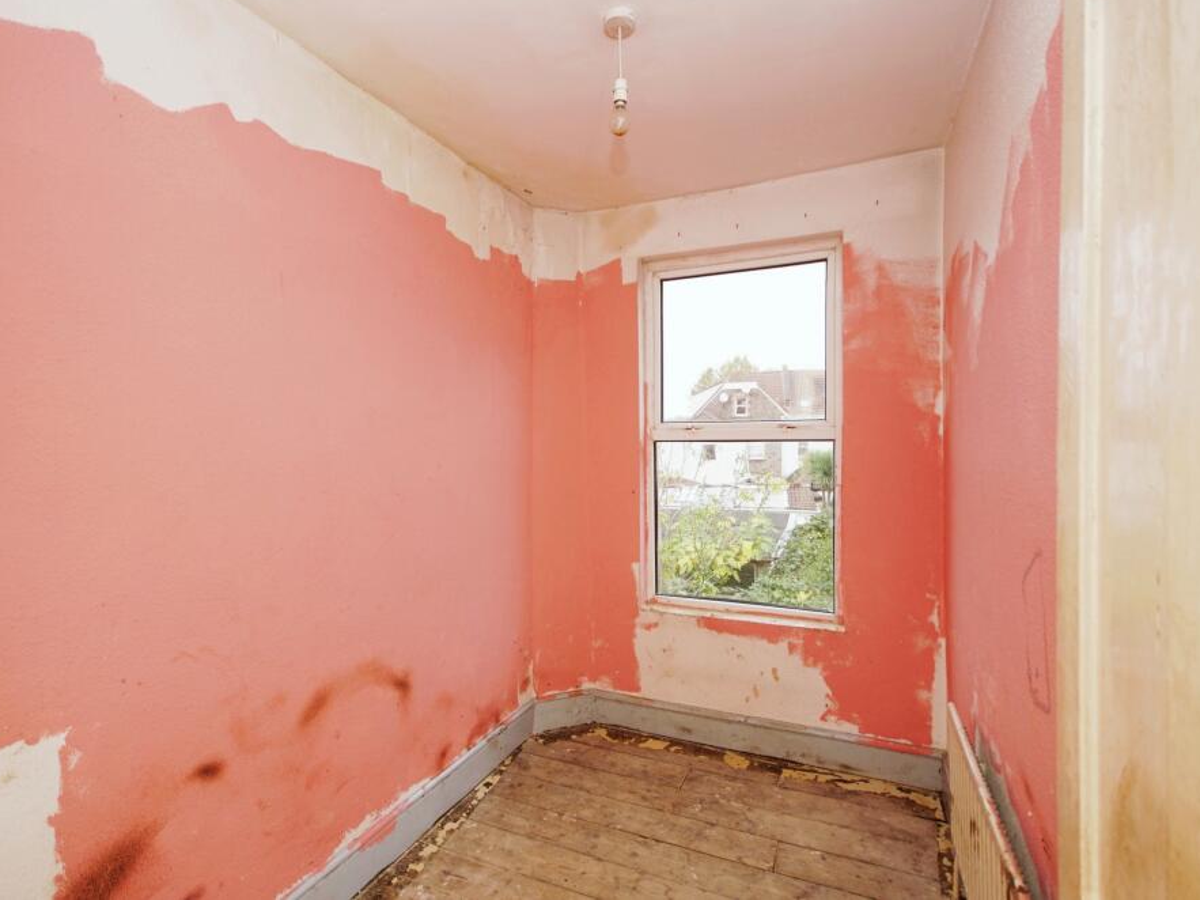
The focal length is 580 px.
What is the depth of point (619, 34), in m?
1.470
